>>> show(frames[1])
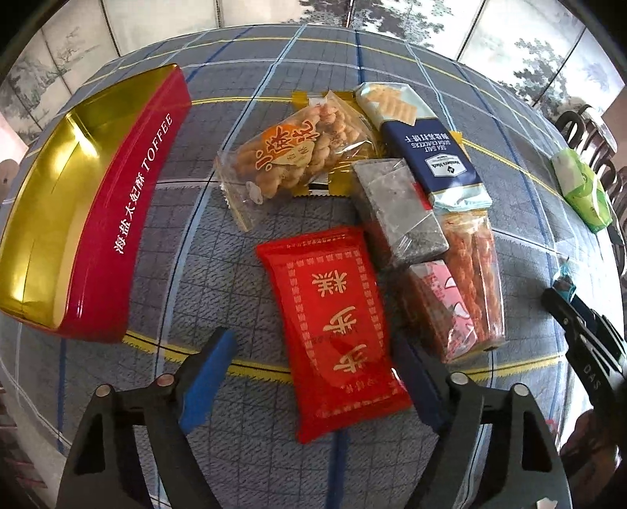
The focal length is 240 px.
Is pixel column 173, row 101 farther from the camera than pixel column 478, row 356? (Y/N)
Y.
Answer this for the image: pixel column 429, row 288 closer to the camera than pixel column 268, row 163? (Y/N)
Y.
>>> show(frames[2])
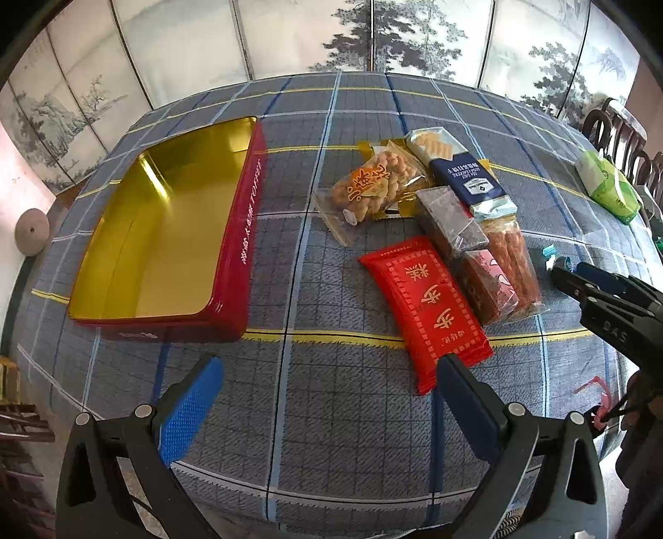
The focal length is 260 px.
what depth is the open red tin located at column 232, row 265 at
6.2 inches.
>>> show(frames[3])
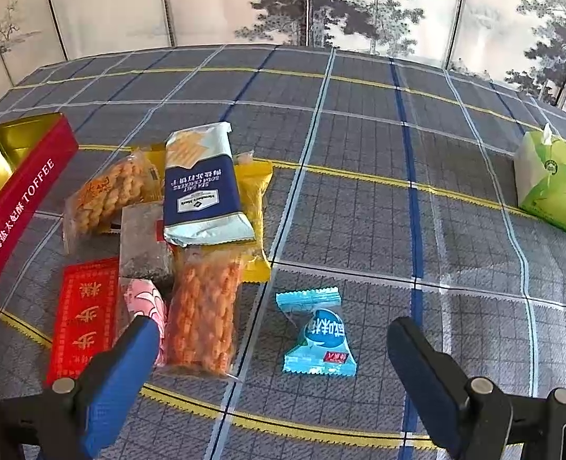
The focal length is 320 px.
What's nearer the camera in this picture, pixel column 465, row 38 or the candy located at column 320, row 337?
The candy located at column 320, row 337.
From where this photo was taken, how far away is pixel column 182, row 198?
8.6 inches.
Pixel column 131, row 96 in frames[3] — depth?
16.1 inches.
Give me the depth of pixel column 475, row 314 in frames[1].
4.4 inches.
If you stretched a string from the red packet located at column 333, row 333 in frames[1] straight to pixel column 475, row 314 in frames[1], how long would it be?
3.3 inches.
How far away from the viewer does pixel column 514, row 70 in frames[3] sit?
32.2 inches.
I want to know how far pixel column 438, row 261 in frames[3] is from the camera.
8.9 inches.
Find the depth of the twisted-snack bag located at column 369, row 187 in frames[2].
7.6 inches.
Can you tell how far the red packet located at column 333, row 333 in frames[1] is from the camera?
4.3 inches.
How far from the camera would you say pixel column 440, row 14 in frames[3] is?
30.1 inches.
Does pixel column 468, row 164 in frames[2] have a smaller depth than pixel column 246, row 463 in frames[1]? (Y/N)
N.
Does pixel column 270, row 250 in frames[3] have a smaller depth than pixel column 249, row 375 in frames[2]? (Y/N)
N.
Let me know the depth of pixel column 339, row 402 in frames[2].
5.8 inches.
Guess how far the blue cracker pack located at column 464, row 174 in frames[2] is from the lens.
7.4 inches.
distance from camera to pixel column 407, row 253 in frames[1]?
4.4 inches.
